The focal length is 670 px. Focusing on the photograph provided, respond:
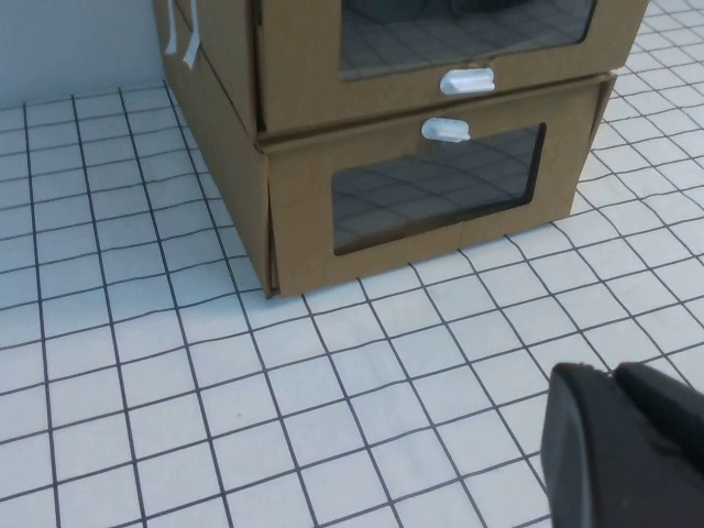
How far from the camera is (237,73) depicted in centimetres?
42.0

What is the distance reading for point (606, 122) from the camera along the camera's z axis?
0.707 m

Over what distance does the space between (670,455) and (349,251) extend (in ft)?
1.420

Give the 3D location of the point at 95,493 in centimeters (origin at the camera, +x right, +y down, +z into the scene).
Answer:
(-15.7, 13.5, 40.9)

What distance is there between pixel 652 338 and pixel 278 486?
29.9 centimetres

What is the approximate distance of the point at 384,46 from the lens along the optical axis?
0.400 meters

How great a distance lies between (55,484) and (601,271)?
433 mm

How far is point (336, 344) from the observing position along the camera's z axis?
1.620ft

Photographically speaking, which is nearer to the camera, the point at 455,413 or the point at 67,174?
the point at 455,413

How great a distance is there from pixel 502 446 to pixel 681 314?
19.8cm

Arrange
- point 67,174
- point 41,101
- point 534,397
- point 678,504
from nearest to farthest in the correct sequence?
point 678,504 → point 534,397 → point 67,174 → point 41,101

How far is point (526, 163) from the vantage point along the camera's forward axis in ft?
1.748

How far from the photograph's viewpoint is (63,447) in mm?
430

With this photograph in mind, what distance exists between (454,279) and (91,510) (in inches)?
12.14

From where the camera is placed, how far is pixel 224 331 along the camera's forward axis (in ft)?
1.636

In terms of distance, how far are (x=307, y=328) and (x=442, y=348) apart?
0.102 m

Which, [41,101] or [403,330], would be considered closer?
[403,330]

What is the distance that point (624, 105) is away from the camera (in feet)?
2.400

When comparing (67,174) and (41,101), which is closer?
(67,174)

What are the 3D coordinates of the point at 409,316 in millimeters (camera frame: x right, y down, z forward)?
(43, 35, 516)

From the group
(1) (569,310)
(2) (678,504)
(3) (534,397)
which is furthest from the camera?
(1) (569,310)

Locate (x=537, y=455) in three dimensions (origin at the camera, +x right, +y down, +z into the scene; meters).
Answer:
(0.119, 0.120, 0.438)

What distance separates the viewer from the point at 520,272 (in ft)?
1.815
